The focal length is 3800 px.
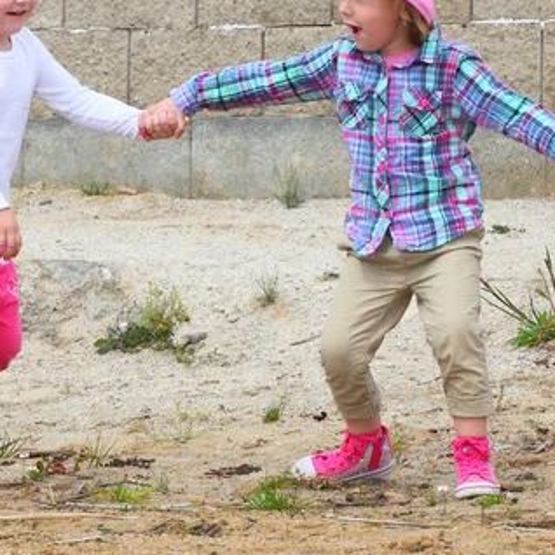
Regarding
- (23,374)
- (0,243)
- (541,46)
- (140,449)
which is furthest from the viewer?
(541,46)

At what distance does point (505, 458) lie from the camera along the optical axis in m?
10.7

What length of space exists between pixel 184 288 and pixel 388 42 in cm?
427

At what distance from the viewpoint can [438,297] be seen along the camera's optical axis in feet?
32.3

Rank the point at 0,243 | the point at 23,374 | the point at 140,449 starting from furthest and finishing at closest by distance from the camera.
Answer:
the point at 23,374 > the point at 140,449 > the point at 0,243

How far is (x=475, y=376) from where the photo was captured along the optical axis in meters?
9.90

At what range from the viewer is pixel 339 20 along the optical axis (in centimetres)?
1653

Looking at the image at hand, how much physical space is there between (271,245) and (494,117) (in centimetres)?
536

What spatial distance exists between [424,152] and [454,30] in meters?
6.49

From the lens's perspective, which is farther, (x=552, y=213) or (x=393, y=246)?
(x=552, y=213)

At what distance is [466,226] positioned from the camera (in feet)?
32.5

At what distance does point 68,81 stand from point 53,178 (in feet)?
21.3

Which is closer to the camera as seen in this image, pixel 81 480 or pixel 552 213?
pixel 81 480

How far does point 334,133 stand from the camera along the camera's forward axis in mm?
16523

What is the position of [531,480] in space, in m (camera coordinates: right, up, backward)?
(0.68, -0.55, -10.24)

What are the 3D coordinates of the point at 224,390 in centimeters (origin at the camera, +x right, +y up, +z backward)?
(-18, -37, -1266)

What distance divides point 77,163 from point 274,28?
117 centimetres

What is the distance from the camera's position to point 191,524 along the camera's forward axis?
9.21 m

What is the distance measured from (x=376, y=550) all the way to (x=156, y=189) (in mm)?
8613

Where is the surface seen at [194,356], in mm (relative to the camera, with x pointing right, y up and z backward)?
(-291, -278, -13331)

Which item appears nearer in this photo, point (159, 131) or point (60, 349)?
point (159, 131)

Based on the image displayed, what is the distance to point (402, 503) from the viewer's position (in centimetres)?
987

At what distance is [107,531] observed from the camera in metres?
9.13
